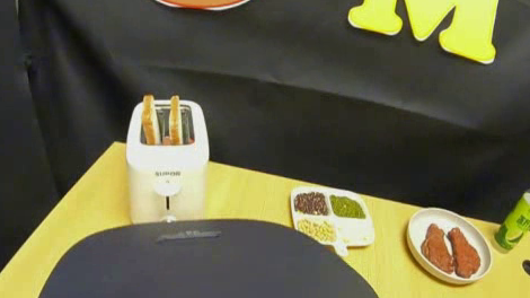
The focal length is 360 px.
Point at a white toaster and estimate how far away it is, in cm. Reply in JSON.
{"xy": [167, 167], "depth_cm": 47.1}
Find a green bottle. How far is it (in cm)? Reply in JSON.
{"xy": [528, 209], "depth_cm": 51.3}
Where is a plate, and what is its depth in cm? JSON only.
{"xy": [433, 215], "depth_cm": 64.2}
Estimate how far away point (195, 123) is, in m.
0.564
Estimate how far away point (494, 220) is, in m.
0.735
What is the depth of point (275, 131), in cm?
74.0
